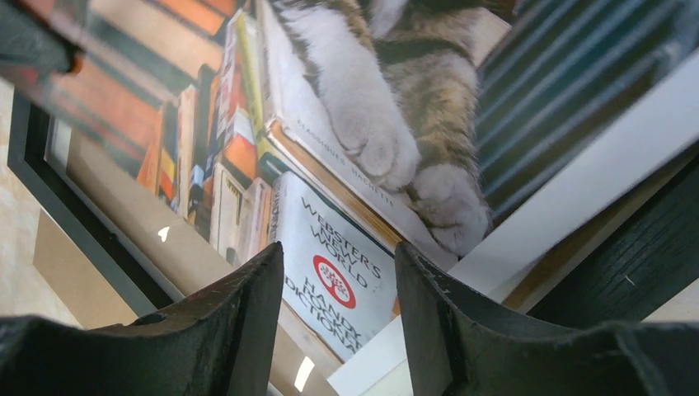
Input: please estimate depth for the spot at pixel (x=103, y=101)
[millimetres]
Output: 202
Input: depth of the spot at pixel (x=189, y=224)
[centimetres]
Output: 21.1
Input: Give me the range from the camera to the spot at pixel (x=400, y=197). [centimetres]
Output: 14.7
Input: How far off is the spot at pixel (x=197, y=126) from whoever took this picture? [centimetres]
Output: 18.7
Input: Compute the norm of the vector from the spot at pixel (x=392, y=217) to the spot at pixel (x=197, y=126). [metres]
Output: 0.115
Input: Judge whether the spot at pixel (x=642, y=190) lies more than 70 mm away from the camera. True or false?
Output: true
